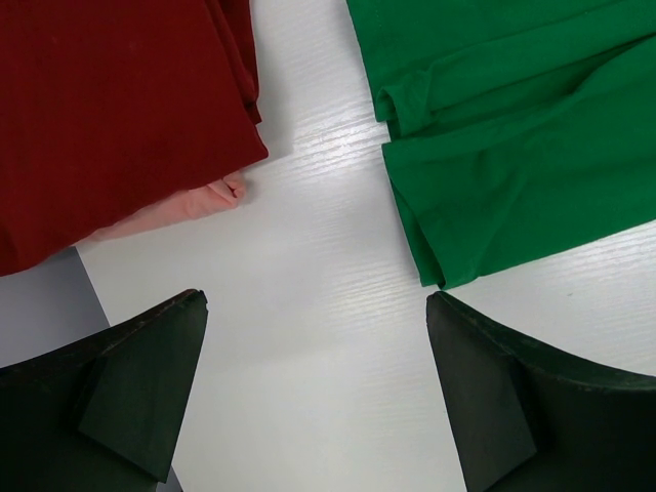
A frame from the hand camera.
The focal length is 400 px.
Is the tool center point of the end effector to the right of the red cloth seen at (124,115)? True or false? -> True.
If the red cloth seen at (124,115) were picked up and set down at the green cloth seen at (516,105), which way would it have moved across the image: left or right? -> Right.
